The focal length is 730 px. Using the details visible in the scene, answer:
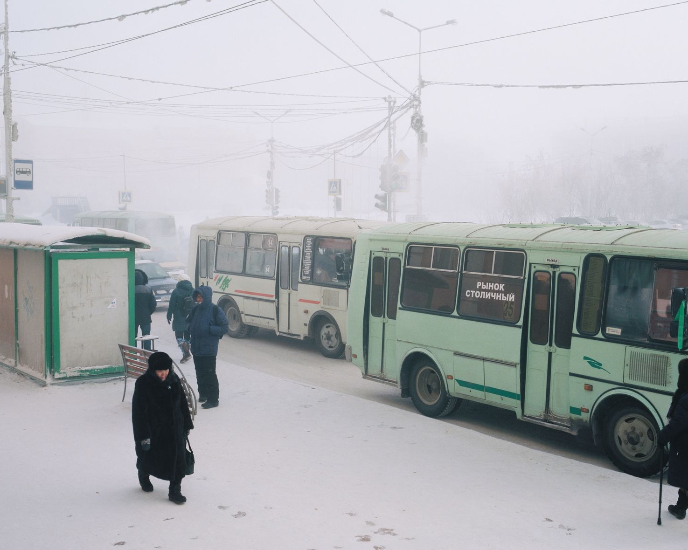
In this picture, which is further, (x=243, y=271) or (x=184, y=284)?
(x=243, y=271)

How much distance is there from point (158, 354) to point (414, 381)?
519cm

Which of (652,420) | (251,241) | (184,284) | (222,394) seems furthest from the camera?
(251,241)

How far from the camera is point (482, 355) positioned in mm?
9541

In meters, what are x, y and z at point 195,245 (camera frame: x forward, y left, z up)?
(19.04, 3.87, 0.76)

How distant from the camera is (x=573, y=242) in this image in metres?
8.53

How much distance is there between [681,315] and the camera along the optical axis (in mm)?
7310

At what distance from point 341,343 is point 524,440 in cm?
603

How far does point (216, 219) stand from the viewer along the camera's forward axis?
60.9 ft

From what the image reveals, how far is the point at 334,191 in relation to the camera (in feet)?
119

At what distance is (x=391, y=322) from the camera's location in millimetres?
11108

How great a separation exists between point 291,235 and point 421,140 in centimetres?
1382

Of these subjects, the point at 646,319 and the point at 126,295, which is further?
the point at 126,295

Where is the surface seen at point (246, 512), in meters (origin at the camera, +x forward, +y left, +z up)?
(6.37, 0.85, -2.09)

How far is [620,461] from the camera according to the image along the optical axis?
8.00m

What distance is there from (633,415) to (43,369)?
861 centimetres

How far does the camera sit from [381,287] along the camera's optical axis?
11280 mm

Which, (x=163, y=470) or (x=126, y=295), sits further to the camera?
(x=126, y=295)

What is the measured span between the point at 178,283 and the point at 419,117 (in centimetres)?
1685

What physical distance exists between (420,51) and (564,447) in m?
22.1

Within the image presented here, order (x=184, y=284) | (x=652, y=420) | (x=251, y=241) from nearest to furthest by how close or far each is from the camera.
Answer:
(x=652, y=420) < (x=184, y=284) < (x=251, y=241)

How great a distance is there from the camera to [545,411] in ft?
28.7

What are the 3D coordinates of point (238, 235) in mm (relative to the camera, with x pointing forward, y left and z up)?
(17519, 2533, 947)
